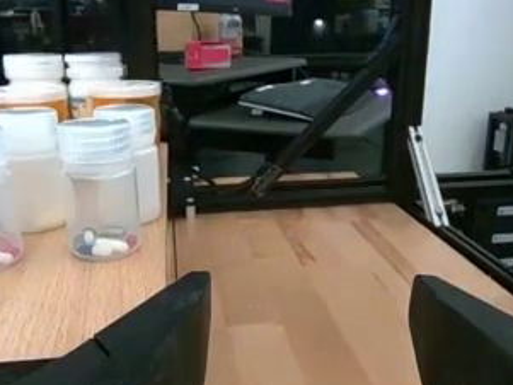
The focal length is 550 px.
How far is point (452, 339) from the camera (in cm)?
8.7
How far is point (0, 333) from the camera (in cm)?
18.1
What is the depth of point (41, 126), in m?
0.283
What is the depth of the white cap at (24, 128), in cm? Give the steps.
Real size ≈ 2.4 cm
Edge pixels: (24, 108), (24, 155)
Size in the image = 155 - 108 = 47 px
Distance = focal length × real size / size in the image = 550 × 2.4 / 47 = 28.1 cm
